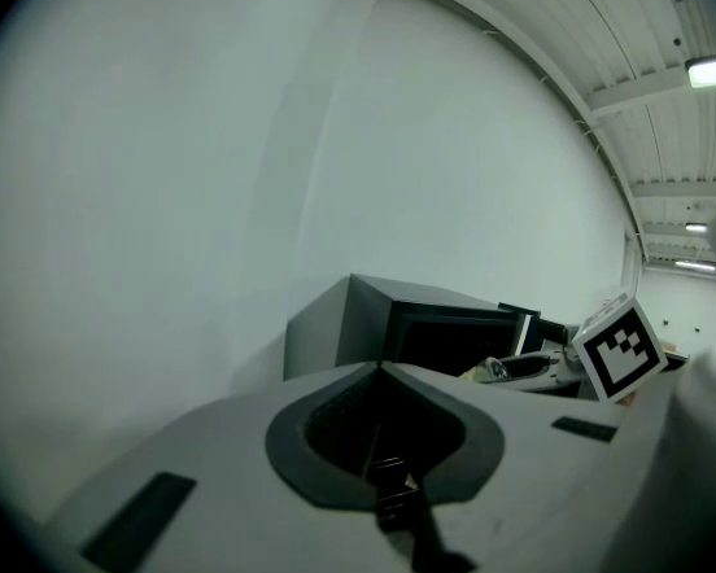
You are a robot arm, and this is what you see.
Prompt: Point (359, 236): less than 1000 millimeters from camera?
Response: Yes.

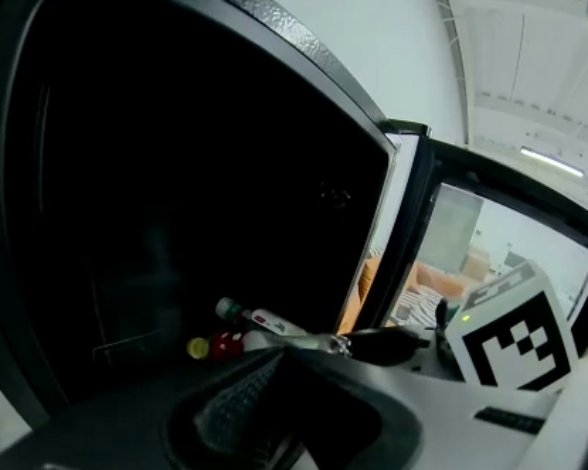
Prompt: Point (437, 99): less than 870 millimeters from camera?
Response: No.

